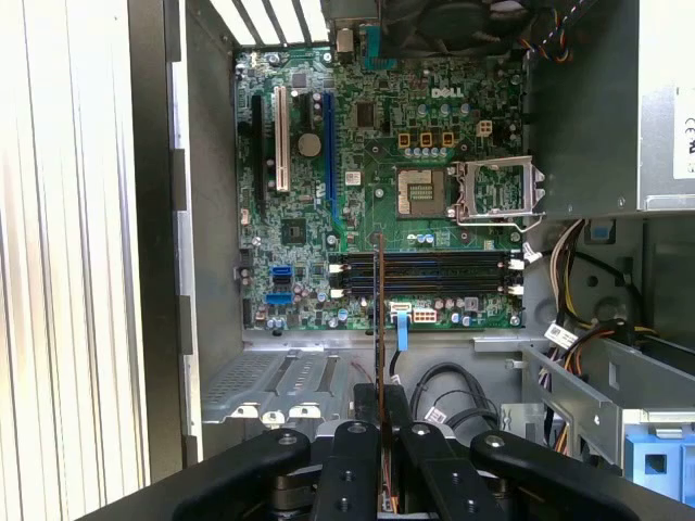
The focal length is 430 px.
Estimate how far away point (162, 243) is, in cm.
22.2
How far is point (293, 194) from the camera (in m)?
0.371
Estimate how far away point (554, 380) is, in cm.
31.1
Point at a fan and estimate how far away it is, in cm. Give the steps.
Pixel: (418, 27)
Opposite edges: (381, 28), (526, 28)
Span in pixels = 526 − 381 = 145 px
Real span ≈ 9.3 cm
Distance = focal length × real span / span in pixels = 430 × 9.3 / 145 = 27.6 cm
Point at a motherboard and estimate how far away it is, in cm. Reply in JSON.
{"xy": [351, 141], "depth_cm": 36.6}
